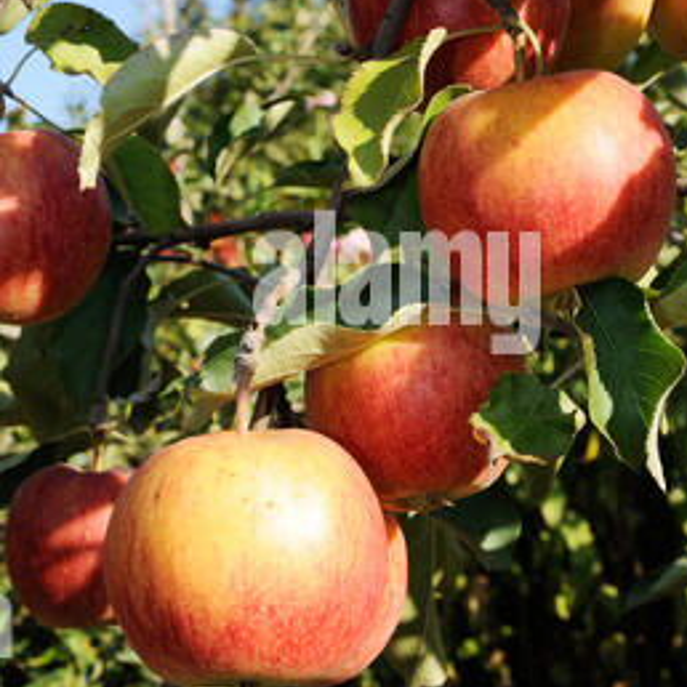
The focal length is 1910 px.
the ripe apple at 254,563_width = 8 centimetres
